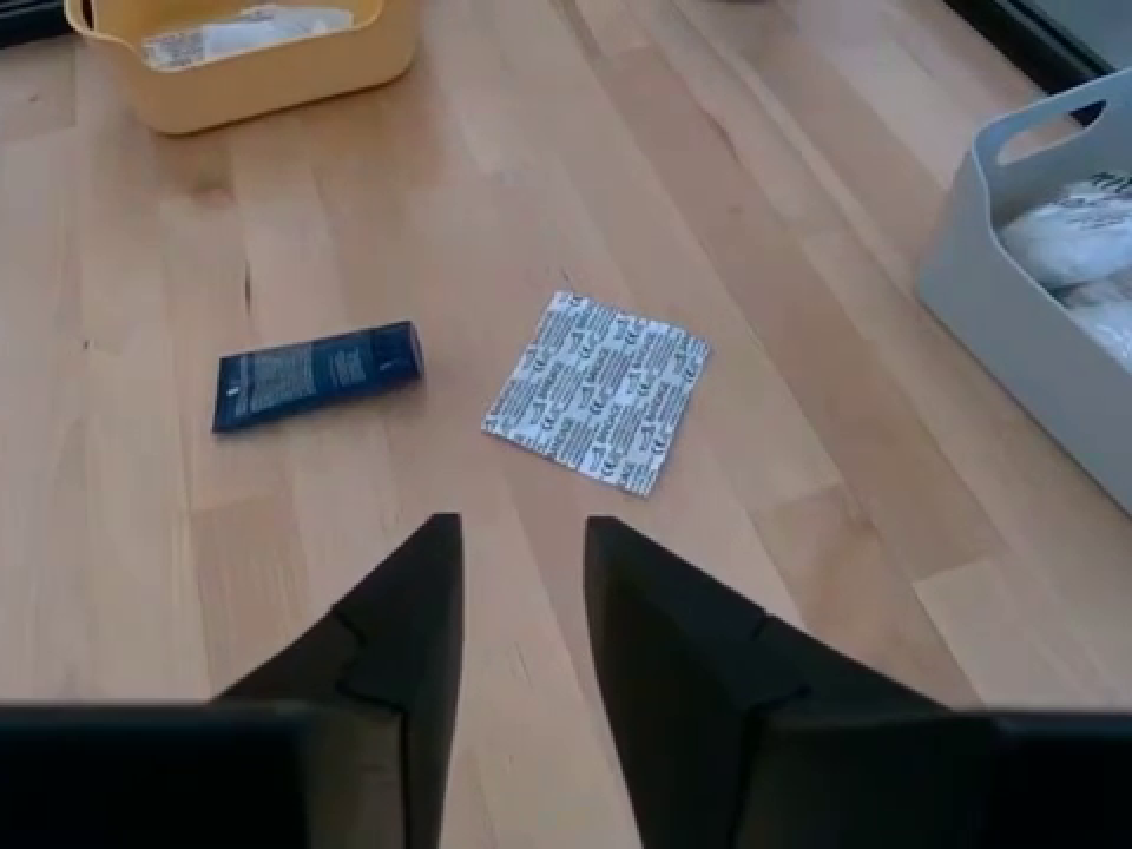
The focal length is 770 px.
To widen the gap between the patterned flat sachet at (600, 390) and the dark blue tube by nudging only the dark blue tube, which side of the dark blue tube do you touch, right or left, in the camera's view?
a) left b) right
b
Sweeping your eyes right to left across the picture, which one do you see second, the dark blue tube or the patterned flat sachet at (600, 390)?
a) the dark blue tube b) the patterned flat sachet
a
